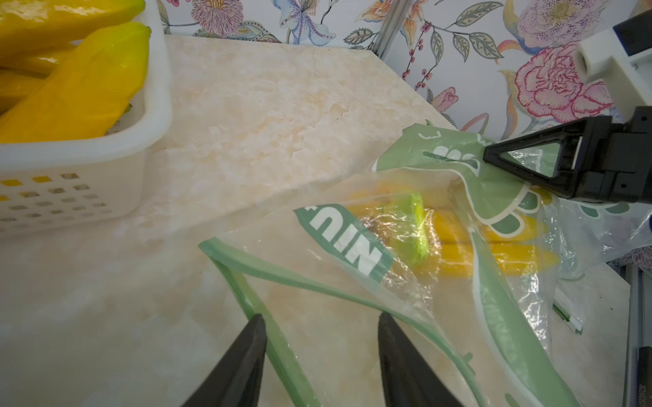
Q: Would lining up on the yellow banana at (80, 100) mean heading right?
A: No
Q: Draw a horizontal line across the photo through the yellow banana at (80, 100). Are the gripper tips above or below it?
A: In the photo, the gripper tips are below the yellow banana at (80, 100).
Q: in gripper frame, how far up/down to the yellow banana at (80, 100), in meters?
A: Shift 0.076m up.
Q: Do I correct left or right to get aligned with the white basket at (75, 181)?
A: Left!
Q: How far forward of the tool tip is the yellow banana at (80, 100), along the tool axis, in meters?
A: 0.071m from the fingertips.
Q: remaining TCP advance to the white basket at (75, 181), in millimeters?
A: Close to 56mm.
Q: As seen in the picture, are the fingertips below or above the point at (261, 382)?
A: In the picture, the fingertips are above the point at (261, 382).
